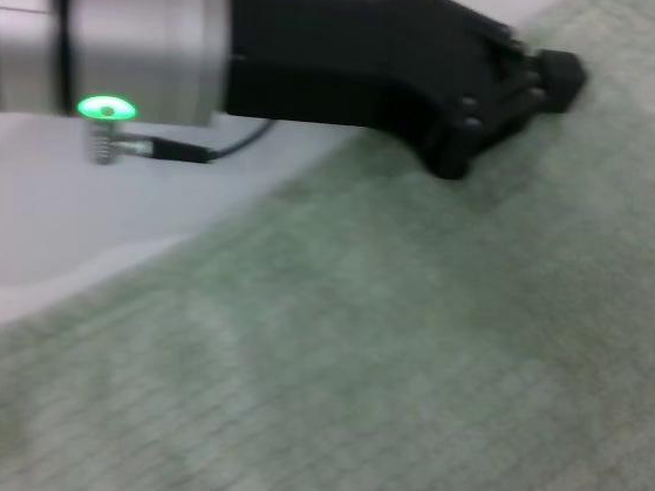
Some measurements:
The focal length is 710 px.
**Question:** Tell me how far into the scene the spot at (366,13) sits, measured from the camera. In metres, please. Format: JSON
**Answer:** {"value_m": 0.240}

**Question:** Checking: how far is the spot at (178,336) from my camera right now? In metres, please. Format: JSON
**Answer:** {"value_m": 0.273}

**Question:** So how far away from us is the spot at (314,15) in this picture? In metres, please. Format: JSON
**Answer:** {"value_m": 0.231}

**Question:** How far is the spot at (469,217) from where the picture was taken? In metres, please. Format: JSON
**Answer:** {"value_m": 0.277}

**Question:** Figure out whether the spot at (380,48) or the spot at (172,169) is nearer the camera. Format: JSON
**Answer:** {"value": "spot at (380,48)"}

